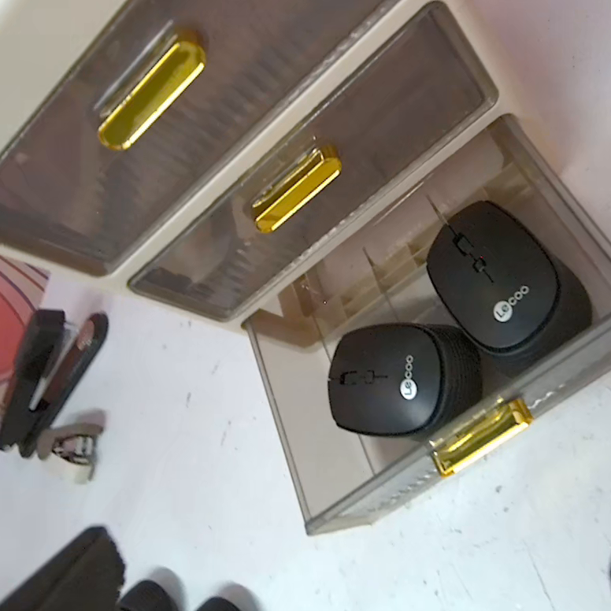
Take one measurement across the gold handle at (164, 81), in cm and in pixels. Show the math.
Actual span: about 5.1 cm
Opposite edges: (110, 148), (197, 41)
Span in the image = sqrt((197 - 110)^2 + (148 - 41)^2) = 138 px
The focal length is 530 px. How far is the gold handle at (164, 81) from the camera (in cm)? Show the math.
Depth = focal length * actual span / span in the image = 530 * 5.1 / 138 = 19.6 cm
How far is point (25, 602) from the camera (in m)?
0.08
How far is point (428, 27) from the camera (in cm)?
21.2
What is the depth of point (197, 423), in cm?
42.3
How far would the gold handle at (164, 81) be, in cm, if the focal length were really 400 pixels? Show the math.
Depth = focal length * actual span / span in the image = 400 * 5.1 / 138 = 14.8 cm
